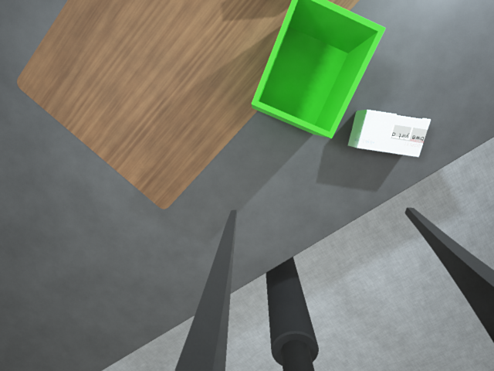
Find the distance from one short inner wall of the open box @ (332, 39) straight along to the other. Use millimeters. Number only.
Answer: 114
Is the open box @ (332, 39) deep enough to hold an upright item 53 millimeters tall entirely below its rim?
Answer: Yep.
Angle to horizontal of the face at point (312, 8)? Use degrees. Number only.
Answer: 90
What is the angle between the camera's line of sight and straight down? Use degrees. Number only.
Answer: 15
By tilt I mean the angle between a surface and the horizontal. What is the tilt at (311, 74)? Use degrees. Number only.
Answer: 0
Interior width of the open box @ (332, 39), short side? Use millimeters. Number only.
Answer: 92
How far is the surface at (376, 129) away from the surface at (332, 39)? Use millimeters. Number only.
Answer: 135
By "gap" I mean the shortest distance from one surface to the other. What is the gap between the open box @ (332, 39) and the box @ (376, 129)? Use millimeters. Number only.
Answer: 44
